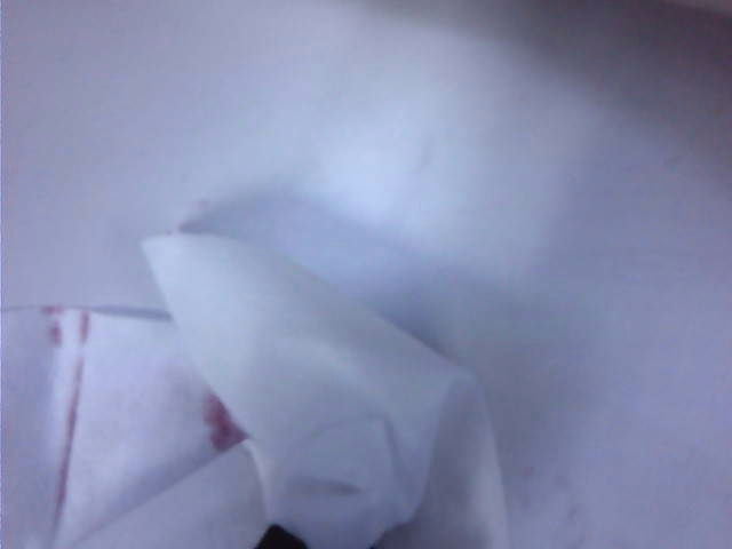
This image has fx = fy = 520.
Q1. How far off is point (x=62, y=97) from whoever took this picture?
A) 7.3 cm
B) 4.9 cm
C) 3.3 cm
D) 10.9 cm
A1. D

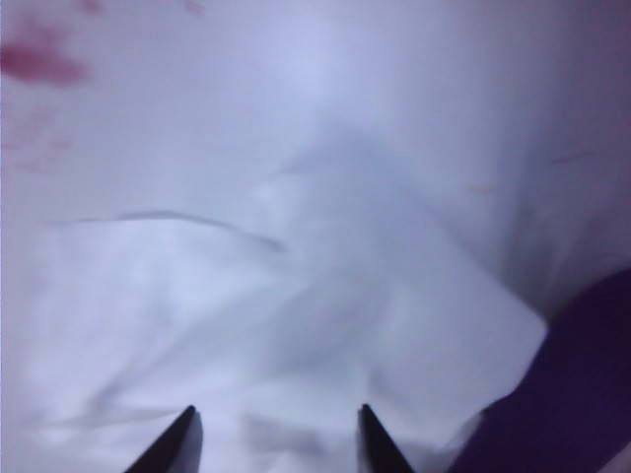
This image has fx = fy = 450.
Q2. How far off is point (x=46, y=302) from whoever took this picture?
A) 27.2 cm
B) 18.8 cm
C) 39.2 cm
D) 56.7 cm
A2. B

